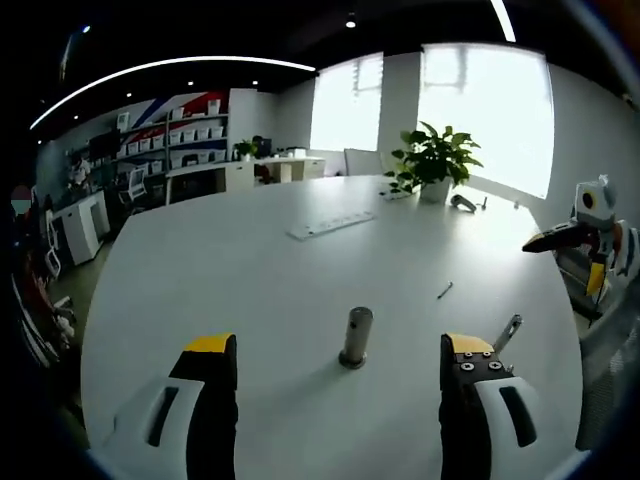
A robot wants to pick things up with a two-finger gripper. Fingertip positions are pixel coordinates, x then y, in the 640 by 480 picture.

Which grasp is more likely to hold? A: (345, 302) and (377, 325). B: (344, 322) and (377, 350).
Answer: B

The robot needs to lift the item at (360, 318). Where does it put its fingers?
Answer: [[333, 342], [376, 334]]

